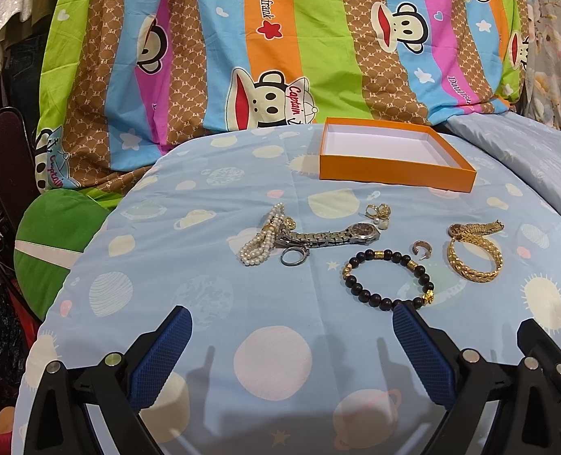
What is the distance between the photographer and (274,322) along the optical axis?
15.4 centimetres

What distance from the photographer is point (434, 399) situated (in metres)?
0.059

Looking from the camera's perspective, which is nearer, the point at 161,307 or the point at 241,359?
the point at 241,359

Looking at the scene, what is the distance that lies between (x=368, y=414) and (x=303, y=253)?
13.1 centimetres

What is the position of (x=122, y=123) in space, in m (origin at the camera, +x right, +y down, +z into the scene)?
(-0.389, -0.255, 0.484)

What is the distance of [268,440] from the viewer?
0.094 metres

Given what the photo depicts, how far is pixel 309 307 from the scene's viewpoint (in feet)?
0.527

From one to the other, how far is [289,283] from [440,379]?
129 millimetres

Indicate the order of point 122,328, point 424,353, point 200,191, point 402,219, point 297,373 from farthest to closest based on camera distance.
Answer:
point 200,191 > point 402,219 > point 122,328 > point 297,373 > point 424,353

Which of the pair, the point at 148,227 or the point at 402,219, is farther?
the point at 148,227

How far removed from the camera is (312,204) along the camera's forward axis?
0.254m

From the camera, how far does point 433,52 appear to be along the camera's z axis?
0.515 metres

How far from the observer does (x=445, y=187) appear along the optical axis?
260 millimetres

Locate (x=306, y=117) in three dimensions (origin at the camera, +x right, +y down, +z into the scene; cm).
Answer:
(5.9, -25.4, 53.5)

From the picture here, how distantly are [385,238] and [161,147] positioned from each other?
1.930 ft

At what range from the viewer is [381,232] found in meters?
0.213

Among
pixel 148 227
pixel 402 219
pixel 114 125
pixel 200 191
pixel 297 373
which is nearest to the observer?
pixel 297 373

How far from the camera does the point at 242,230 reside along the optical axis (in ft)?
0.760

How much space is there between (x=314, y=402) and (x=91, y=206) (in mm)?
536

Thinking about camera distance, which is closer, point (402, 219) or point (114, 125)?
point (402, 219)

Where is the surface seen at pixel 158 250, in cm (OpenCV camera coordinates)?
(-11.6, 2.1, 21.7)

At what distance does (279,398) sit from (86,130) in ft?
2.132

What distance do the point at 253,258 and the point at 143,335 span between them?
12.6 centimetres
